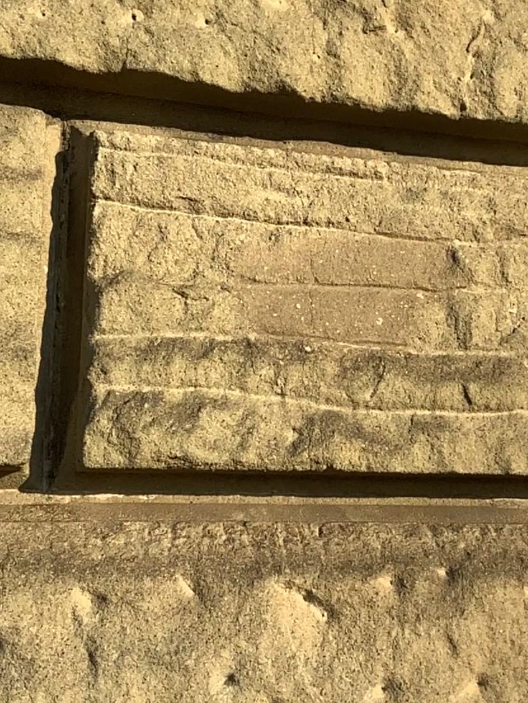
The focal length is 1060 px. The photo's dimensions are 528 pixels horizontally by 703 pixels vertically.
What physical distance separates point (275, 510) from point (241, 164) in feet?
1.49

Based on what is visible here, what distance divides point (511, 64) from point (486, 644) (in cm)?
81

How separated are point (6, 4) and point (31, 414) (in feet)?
1.68

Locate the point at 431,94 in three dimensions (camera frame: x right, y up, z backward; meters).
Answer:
(0.24, 0.36, -1.48)

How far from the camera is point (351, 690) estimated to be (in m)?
1.27

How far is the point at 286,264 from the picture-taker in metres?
1.39

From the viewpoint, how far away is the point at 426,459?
4.46ft

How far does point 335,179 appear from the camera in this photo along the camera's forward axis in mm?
1442

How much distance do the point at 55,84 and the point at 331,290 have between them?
452 mm

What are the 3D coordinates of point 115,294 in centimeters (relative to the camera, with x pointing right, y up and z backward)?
(-18, 7, -132)

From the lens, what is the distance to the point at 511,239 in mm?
1488

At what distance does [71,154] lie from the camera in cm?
134

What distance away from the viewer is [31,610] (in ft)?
3.94

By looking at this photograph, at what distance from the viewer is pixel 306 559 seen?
1295 mm

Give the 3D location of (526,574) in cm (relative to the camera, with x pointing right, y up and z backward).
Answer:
(33, -28, -135)

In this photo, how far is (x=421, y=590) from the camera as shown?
1.31 m
